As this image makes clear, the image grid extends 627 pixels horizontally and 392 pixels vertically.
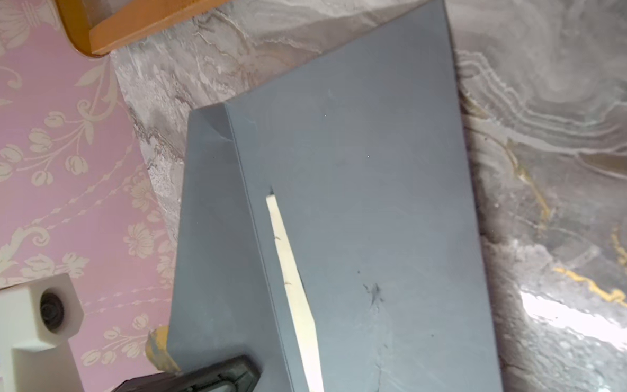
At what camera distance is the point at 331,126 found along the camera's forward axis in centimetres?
16.2

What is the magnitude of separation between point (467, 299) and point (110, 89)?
508mm

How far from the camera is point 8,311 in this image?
0.542ft

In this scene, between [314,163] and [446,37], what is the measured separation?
7.3 cm

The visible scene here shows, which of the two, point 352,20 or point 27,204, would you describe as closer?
point 352,20

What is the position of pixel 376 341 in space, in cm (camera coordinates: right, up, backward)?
(3.1, -6.6, -16.6)

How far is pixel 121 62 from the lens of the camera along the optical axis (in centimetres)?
40.3

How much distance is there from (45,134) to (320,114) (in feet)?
1.436

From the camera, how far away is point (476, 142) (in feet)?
0.413

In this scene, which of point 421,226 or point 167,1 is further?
point 167,1

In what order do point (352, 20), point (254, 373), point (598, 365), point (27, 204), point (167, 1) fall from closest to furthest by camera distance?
1. point (598, 365)
2. point (352, 20)
3. point (254, 373)
4. point (167, 1)
5. point (27, 204)

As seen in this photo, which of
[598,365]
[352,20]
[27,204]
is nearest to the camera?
[598,365]

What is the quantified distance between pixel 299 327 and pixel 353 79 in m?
0.126

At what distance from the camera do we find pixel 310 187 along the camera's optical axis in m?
0.176

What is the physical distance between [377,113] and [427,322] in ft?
0.279

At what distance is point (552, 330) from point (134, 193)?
0.532 metres

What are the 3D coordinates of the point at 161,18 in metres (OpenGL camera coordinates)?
(-0.092, 0.099, -0.233)

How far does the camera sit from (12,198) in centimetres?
44.3

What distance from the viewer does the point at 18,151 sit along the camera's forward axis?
0.441 m

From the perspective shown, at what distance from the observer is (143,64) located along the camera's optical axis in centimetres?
35.8

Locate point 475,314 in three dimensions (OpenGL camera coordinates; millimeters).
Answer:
(65, -45, -136)

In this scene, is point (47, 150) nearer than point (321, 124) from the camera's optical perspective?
No

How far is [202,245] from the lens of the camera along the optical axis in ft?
0.618
